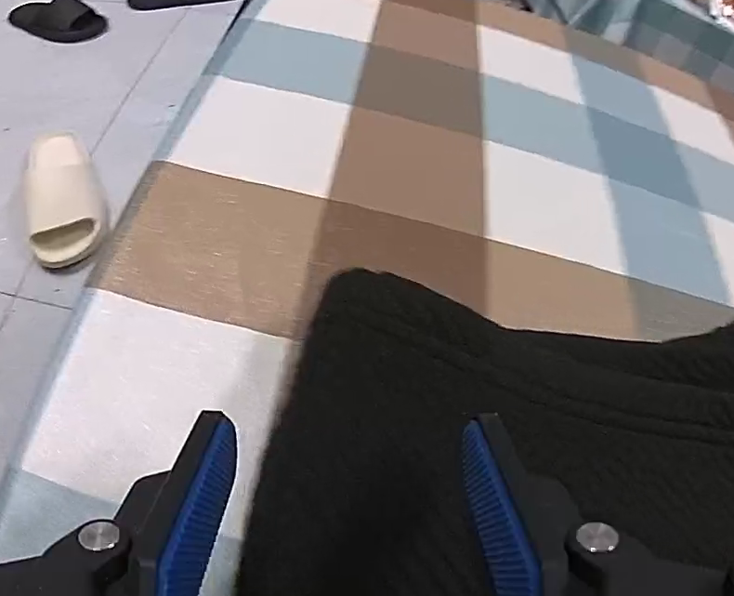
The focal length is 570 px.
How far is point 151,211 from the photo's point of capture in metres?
0.208

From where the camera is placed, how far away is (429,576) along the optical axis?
0.461ft

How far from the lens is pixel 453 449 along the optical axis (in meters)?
0.165

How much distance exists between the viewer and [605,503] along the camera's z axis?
0.164 meters

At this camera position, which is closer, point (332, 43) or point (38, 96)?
point (332, 43)

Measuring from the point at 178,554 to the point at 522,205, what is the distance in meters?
0.214

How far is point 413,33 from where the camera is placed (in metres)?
0.323

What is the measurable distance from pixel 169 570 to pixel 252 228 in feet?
0.512

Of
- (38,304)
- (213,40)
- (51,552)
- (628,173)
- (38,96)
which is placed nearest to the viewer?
(51,552)

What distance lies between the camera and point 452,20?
13.64 inches

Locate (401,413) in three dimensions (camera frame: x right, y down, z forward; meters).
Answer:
(0.011, 0.035, 0.169)

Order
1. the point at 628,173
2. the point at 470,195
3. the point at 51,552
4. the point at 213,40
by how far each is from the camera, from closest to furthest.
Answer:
the point at 51,552 < the point at 470,195 < the point at 628,173 < the point at 213,40

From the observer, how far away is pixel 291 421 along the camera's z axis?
0.536 ft

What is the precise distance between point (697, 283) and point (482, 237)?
11.6 cm

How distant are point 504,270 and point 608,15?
0.940m

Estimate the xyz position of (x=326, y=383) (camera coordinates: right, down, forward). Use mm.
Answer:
(-12, 26, 171)

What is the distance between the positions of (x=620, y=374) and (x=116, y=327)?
0.583 ft

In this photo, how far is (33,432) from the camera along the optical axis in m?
0.151

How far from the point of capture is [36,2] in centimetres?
114.9

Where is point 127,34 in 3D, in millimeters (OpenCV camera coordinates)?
(-539, -592, 1108)

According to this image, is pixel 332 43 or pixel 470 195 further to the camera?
pixel 332 43

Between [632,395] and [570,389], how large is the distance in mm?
25

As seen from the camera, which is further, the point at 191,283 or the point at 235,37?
the point at 235,37
